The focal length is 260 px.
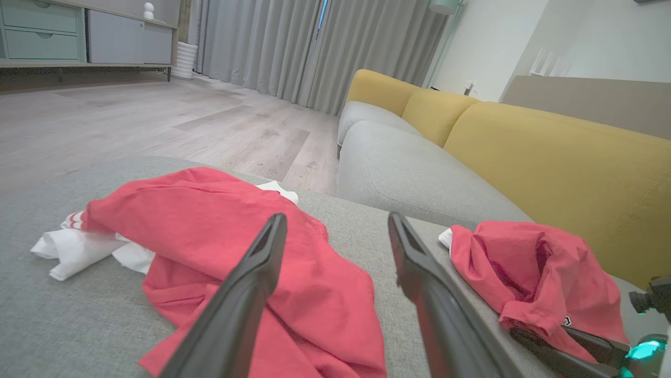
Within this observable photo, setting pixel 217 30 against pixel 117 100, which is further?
pixel 217 30

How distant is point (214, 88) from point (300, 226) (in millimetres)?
3096

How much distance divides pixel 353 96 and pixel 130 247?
2747 millimetres

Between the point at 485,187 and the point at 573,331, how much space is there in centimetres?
72.6

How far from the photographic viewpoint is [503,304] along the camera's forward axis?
0.244 metres

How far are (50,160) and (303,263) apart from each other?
123.3cm

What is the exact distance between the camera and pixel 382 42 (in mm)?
3164

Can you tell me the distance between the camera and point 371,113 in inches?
75.47

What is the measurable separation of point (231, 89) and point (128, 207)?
3.280 metres

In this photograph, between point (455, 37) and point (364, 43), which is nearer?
point (455, 37)

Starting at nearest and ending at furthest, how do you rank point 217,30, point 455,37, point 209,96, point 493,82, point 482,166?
point 482,166 < point 493,82 < point 209,96 < point 455,37 < point 217,30

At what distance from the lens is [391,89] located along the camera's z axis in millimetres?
2579

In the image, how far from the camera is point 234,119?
1.944m

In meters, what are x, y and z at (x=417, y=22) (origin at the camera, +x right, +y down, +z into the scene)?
(0.995, -2.182, 3.066)

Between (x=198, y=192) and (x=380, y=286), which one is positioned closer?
(x=198, y=192)

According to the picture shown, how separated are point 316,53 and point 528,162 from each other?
3.038m

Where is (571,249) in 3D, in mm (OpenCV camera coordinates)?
(240, 48, 253)

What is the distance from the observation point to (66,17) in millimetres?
1315

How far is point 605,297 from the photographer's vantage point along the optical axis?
258mm

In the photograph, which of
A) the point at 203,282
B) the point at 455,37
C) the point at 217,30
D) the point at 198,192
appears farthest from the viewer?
the point at 217,30

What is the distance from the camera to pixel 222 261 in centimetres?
17.1

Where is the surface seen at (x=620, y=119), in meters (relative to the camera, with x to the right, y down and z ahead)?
(1.086, -0.314, 0.917)

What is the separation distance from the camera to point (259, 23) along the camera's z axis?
10.124 ft
